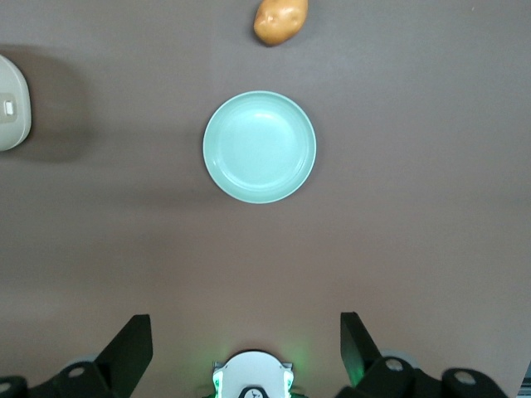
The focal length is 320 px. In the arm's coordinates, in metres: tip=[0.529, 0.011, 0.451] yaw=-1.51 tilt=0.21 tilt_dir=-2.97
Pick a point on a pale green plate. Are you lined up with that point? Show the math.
Pale green plate: at (259, 143)
Going straight down, the gripper lands at: (258, 148)
Offset right in the image ≈ 0.002 m
Offset up in the image ≈ 0.010 m
Image right, in the arm's axes = (cos(yaw), sin(yaw)) = (cos(-1.51), sin(-1.51)) = (0.061, -0.998)
Image up, in the arm's axes = (-sin(yaw), cos(yaw)) = (0.998, 0.061)
Move = offset right * image right + offset up * image up = 0.002 * (0.061, -0.998) + 0.010 * (0.998, 0.061) = (0.010, -0.001) m
New position = tip + move = (0.529, 0.011) + (0.010, -0.001) = (0.539, 0.010) m
Distance to move = sqrt(0.010^2 + (-0.001)^2) = 0.010 m
Lined up (within 0.02 m)? 0.010 < 0.02, so yes
